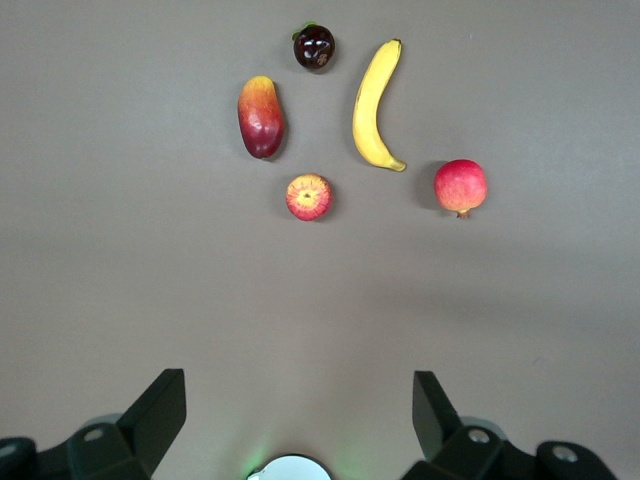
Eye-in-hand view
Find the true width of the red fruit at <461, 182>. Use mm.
75 millimetres.
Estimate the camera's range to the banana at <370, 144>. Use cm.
58.6 centimetres.
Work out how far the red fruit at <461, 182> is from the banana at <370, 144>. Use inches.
5.7 inches.
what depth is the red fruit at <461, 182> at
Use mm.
550 millimetres.
